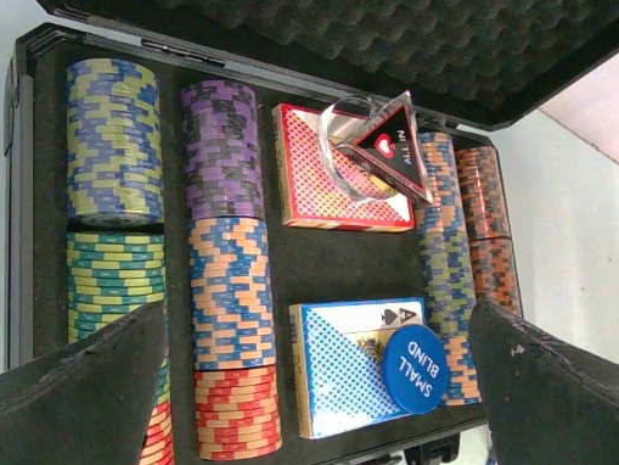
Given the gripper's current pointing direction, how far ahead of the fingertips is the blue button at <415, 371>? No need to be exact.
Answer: Around 5 centimetres to go.
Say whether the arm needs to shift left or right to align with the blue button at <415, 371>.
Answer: Easy: right.
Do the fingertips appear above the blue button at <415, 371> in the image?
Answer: Yes.
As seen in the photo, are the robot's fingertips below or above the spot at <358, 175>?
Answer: In the photo, the robot's fingertips are below the spot at <358, 175>.
